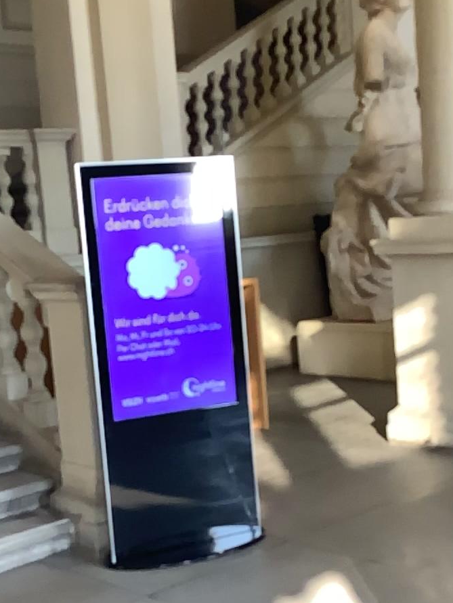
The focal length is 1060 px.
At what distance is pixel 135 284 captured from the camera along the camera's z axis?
488cm

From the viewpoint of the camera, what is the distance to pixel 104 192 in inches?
193

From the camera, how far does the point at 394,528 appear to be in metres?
4.90

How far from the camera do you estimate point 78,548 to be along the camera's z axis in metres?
4.94

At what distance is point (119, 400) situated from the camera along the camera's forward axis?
191 inches

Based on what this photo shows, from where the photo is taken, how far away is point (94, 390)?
16.1ft
